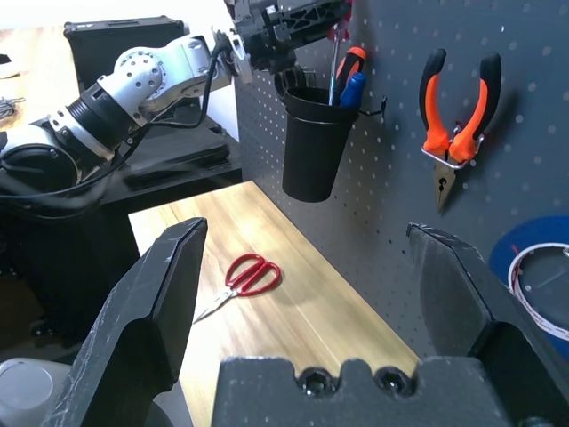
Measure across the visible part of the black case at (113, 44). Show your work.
Actual size ≈ 44.3 cm
Edge pixels: (74, 56), (183, 25)
Size in the image = √((183 − 74)² + (56 − 25)²) = 113 px
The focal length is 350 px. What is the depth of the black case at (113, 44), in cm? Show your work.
Distance = focal length × actual size ÷ size in the image = 350 × 44.3 ÷ 113 = 137.2 cm
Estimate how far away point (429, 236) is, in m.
0.11
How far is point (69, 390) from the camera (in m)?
0.06
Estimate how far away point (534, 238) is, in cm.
27.8
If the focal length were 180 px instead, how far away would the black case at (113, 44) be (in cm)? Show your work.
Distance = focal length × actual size ÷ size in the image = 180 × 44.3 ÷ 113 = 70.6 cm
